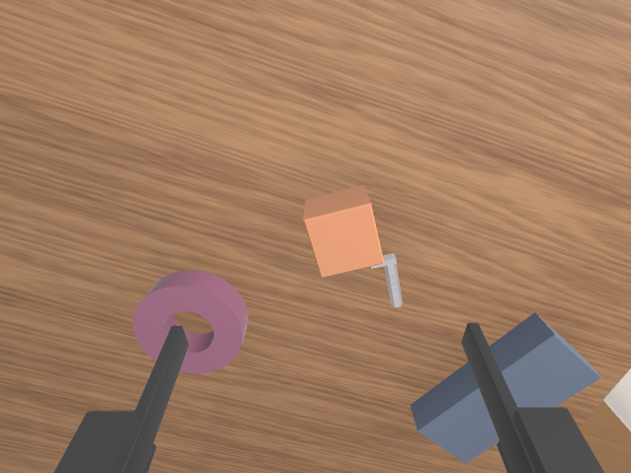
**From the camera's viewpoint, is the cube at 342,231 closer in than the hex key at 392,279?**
yes

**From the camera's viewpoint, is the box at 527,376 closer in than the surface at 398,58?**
no

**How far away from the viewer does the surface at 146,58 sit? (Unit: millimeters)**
179 mm

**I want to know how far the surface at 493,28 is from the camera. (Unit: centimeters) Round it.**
17 cm

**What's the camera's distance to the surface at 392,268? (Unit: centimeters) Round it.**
22 cm

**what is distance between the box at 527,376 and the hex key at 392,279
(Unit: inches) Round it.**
4 in

